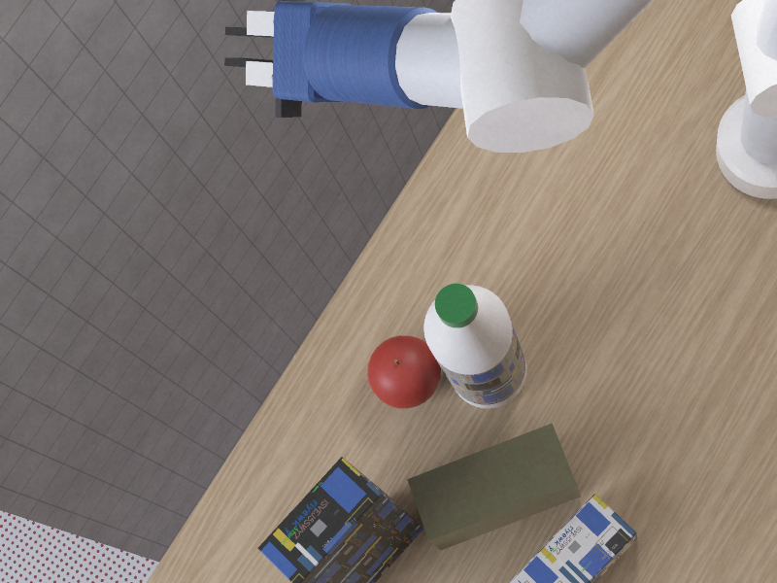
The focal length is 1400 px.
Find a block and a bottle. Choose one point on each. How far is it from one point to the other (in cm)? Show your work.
Block: pixel (493, 488), depth ≈ 110.6 cm
Bottle: pixel (476, 345), depth ≈ 103.9 cm
Gap across the image ≈ 11.7 cm
Depth gap = 110.6 - 103.9 = 6.7 cm
Distance = √(gap across the image² + depth gap²) = √(11.7² + 6.7²) = 13.5 cm
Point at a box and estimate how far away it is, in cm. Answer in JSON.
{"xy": [341, 531], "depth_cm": 99.0}
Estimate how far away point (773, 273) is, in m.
1.178
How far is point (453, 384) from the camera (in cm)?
114.7
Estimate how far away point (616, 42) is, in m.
1.266
